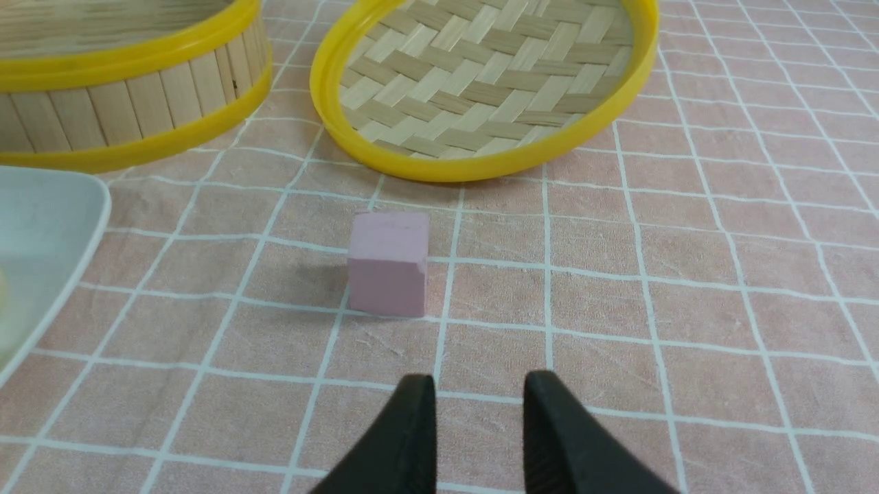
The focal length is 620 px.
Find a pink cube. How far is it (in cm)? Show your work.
Position in the image: (389, 235)
Opposite edges: (385, 315), (389, 213)
Apparent size = sqrt((389 - 385)**2 + (315 - 213)**2) = 102 px
True size ~ 4.6 cm
Distance = focal length * true size / apparent size = 620 * 4.6 / 102 = 28.0 cm
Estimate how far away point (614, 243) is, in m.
0.33
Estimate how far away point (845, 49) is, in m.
0.53
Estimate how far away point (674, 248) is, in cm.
32.8
